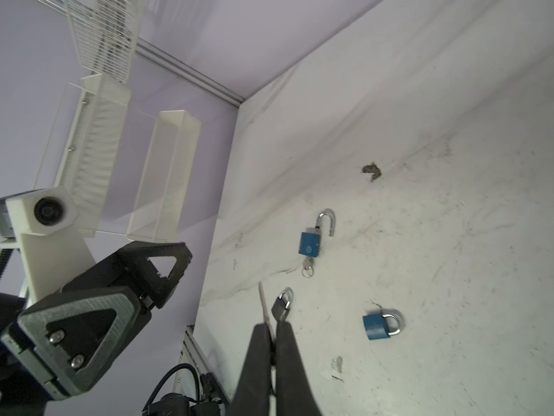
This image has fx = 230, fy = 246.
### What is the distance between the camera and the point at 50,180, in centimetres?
I'd say 53.0cm.

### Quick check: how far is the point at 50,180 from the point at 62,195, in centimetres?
Best guess: 49.3cm.

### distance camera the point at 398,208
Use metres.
The camera is 0.293m from the point at 398,208.

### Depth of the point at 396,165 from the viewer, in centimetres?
It's roughly 30.4cm from the lens.

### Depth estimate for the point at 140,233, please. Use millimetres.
Its depth is about 630mm.

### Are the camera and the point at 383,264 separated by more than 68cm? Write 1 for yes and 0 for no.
0

